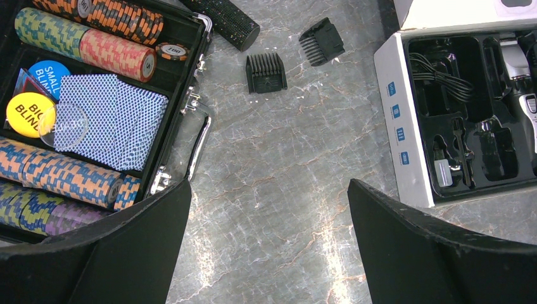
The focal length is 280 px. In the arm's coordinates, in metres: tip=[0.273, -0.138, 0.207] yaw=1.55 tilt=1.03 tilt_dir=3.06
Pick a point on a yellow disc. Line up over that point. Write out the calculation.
Yellow disc: pixel (28, 104)
Spot straight below the gripper: (255, 191)
Offset right in the image ~ -0.251 m
Offset up in the image ~ 0.094 m
Image right, in the arm's axes = (cos(yaw), sin(yaw)) = (cos(1.55), sin(1.55)) = (0.021, 1.000)
Image up, in the arm's axes = (-sin(yaw), cos(yaw)) = (-1.000, 0.021)
Move = offset right * image right + offset up * image up = -0.251 * (0.021, 1.000) + 0.094 * (-1.000, 0.021) = (-0.099, -0.249) m
New position = tip + move = (0.273, -0.138) + (-0.099, -0.249) = (0.174, -0.387) m
Length of the move = sqrt((-0.099)**2 + (-0.249)**2) = 0.268 m
Lined up to begin with (within 0.02 m)? 0.268 >= 0.02, so no
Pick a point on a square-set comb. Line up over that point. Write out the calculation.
Square-set comb: pixel (321, 42)
Spot straight below the gripper: (255, 191)
Offset right in the image ~ 0.085 m
Offset up in the image ~ 0.193 m
Image right, in the arm's axes = (cos(yaw), sin(yaw)) = (cos(1.55), sin(1.55)) = (0.021, 1.000)
Image up, in the arm's axes = (-sin(yaw), cos(yaw)) = (-1.000, 0.021)
Move = offset right * image right + offset up * image up = 0.085 * (0.021, 1.000) + 0.193 * (-1.000, 0.021) = (-0.191, 0.089) m
New position = tip + move = (0.273, -0.138) + (-0.191, 0.089) = (0.082, -0.049) m
Length of the move = sqrt((-0.191)**2 + 0.089**2) = 0.211 m
Lined up to begin with (within 0.02 m)? 0.211 >= 0.02, so no
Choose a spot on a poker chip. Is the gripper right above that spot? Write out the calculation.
Poker chip: pixel (172, 52)
Spot straight below the gripper: (255, 191)
Offset right in the image ~ -0.099 m
Offset up in the image ~ 0.160 m
Image right, in the arm's axes = (cos(yaw), sin(yaw)) = (cos(1.55), sin(1.55)) = (0.021, 1.000)
Image up, in the arm's axes = (-sin(yaw), cos(yaw)) = (-1.000, 0.021)
Move = offset right * image right + offset up * image up = -0.099 * (0.021, 1.000) + 0.160 * (-1.000, 0.021) = (-0.162, -0.096) m
New position = tip + move = (0.273, -0.138) + (-0.162, -0.096) = (0.111, -0.234) m
Length of the move = sqrt((-0.162)**2 + (-0.096)**2) = 0.188 m
Lined up (within 0.02 m)? 0.188 >= 0.02, so no
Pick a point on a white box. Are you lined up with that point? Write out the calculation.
White box: pixel (465, 16)
Spot straight below the gripper: (255, 191)
Offset right in the image ~ 0.248 m
Offset up in the image ~ 0.205 m
Image right, in the arm's axes = (cos(yaw), sin(yaw)) = (cos(1.55), sin(1.55)) = (0.021, 1.000)
Image up, in the arm's axes = (-sin(yaw), cos(yaw)) = (-1.000, 0.021)
Move = offset right * image right + offset up * image up = 0.248 * (0.021, 1.000) + 0.205 * (-1.000, 0.021) = (-0.200, 0.252) m
New position = tip + move = (0.273, -0.138) + (-0.200, 0.252) = (0.073, 0.114) m
Length of the move = sqrt((-0.200)**2 + 0.252**2) = 0.322 m
Lined up (within 0.02 m)? 0.322 >= 0.02, so no
